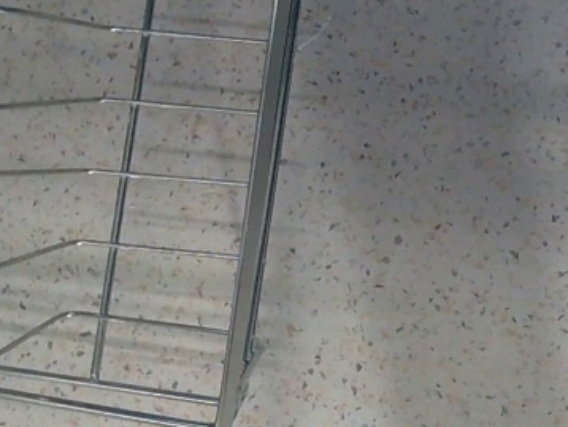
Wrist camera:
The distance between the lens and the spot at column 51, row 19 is 0.317 meters.
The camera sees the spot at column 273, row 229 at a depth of 0.280 meters.
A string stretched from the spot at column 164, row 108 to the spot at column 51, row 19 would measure 0.073 meters.
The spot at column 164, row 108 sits 0.299 meters from the camera.
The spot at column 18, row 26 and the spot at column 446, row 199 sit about 0.222 meters from each other.
